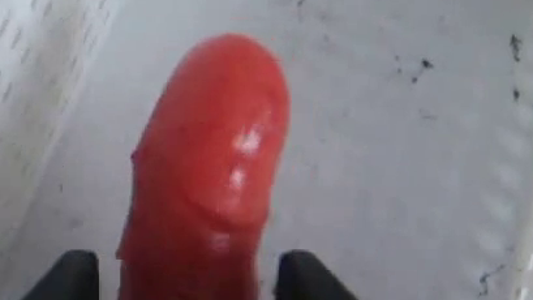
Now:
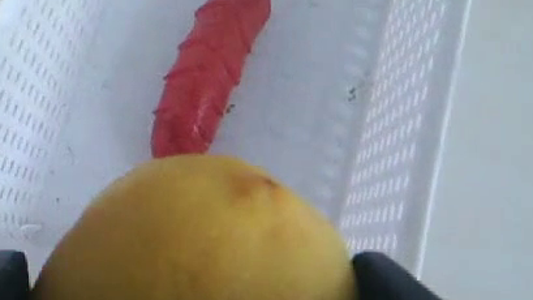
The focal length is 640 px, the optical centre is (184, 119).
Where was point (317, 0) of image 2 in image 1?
[434, 110]
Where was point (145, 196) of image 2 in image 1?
moved
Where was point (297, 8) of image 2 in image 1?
[401, 120]
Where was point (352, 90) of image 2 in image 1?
[484, 277]
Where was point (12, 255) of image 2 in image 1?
on the gripper
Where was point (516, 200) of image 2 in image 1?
out of view
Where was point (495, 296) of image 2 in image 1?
out of view
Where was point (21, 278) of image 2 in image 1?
on the gripper
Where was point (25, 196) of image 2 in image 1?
out of view
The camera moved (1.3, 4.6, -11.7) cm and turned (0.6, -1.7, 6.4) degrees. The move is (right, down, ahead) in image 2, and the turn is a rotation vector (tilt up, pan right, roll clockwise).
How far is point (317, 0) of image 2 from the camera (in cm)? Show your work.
In image 1: (434, 110)
Lens distortion: small
Corrected for the turn = (434, 110) rotated by (-0.6, 1.7, -6.4) degrees = (454, 87)
Parallax in x = 454 - 317 = 137 px
Pixels from centre = 454 - 184 = 270 px
Depth = (focal length * move right - pixels from centre * move ahead) / parallax = (640 * 1.3 - 270 * (-11.7)) / 137 = (832 - (-3159)) / 137 = 3991 / 137 = 29.1 cm
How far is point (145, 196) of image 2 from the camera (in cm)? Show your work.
In image 1: it moved, so can't triangulate
Estimated depth ~ 10.4 cm
